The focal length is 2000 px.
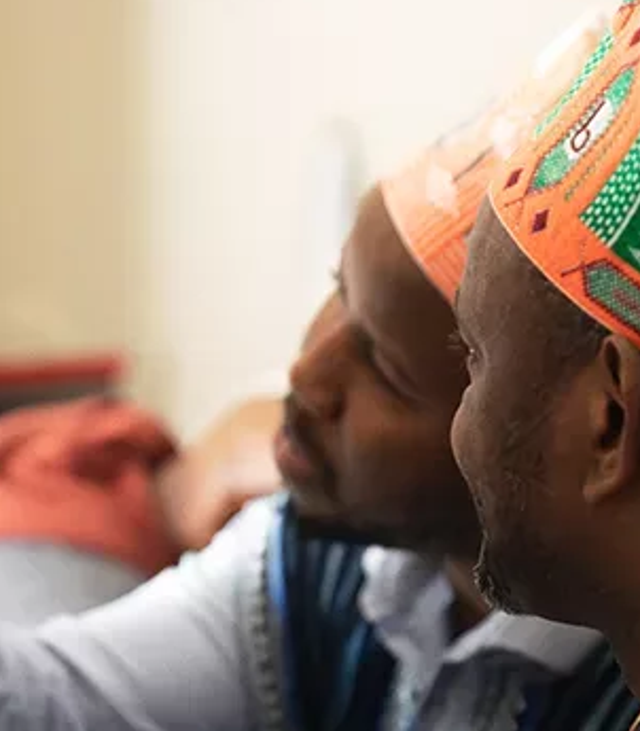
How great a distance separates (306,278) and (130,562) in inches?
27.3

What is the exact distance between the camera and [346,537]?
1.26 metres

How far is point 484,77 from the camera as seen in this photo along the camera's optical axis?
7.75 feet

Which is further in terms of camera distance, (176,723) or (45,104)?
(45,104)

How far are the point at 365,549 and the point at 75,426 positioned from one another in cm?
97

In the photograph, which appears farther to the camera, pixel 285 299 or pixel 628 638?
pixel 285 299

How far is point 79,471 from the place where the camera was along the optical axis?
2185 mm

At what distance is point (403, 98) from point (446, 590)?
130 centimetres

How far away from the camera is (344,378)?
122 centimetres

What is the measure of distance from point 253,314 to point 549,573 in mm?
2014

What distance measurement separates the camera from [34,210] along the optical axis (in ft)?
9.67

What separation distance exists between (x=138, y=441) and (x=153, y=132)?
2.65ft

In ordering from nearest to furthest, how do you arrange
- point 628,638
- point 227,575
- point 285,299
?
point 628,638 < point 227,575 < point 285,299

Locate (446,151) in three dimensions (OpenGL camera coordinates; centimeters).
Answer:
(8, 13, -119)

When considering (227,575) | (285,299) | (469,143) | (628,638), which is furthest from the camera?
(285,299)

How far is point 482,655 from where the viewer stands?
1237 millimetres

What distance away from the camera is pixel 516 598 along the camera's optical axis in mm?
828

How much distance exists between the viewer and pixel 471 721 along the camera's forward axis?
1.26m

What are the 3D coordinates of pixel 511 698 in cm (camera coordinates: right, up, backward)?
(12, -21, -124)

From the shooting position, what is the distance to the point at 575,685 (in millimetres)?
1228

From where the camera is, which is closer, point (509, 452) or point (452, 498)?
point (509, 452)

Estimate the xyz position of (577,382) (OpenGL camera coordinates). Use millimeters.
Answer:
(99, -7, -764)

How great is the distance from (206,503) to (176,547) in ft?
0.30
